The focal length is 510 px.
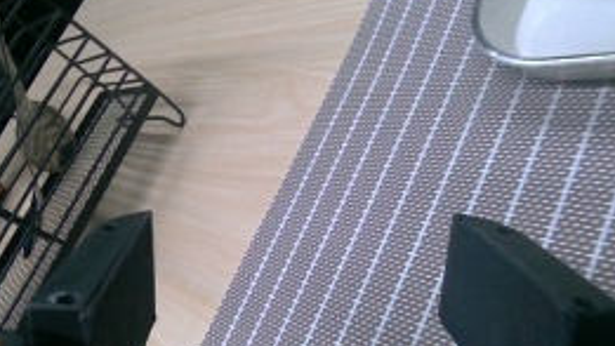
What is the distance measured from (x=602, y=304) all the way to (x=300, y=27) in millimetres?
246

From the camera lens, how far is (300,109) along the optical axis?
0.830ft

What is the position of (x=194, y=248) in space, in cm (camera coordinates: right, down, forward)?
(-5.6, 3.7, 24.7)

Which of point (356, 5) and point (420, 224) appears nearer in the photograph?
point (420, 224)

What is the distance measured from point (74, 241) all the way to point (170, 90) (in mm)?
132

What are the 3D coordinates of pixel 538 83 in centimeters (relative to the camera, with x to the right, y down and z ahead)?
(7.6, -2.9, 18.2)

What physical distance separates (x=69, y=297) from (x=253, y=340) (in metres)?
0.138

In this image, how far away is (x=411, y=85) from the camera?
21.6cm

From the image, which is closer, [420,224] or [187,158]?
[420,224]

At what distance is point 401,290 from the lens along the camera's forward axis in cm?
17.0

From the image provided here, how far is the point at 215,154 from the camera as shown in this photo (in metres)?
0.278

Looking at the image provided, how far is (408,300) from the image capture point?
0.167 m

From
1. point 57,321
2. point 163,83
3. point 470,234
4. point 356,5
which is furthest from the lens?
point 163,83

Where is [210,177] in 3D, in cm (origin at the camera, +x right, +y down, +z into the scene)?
(-5.2, 0.3, 26.9)

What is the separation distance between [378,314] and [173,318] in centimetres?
10.6

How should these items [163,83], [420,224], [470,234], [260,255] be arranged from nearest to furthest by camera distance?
[470,234], [420,224], [260,255], [163,83]

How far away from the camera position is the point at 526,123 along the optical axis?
177 mm

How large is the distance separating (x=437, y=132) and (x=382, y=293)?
6.3 cm

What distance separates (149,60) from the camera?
1.330 feet

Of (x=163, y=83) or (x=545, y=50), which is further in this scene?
(x=163, y=83)

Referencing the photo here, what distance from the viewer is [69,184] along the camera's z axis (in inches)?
13.12

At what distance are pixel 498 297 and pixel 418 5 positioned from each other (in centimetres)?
18.2

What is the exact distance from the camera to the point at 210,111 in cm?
30.5
